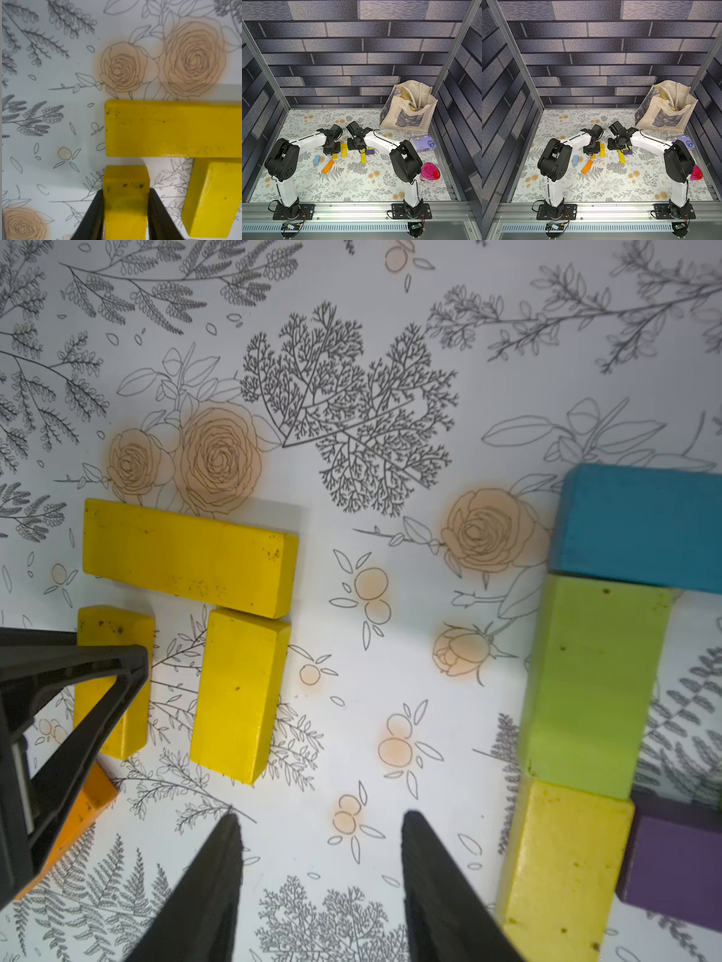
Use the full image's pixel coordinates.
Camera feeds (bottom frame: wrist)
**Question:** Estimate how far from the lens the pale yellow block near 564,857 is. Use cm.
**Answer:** 13.6 centimetres

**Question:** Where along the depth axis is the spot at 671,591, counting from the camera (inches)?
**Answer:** 4.8 inches

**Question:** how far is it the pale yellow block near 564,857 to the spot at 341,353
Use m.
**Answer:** 0.174 metres

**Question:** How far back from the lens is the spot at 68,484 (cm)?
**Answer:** 17.4 centimetres

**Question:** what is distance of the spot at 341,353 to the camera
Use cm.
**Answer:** 14.6 centimetres

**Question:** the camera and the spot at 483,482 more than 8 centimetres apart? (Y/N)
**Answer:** Y

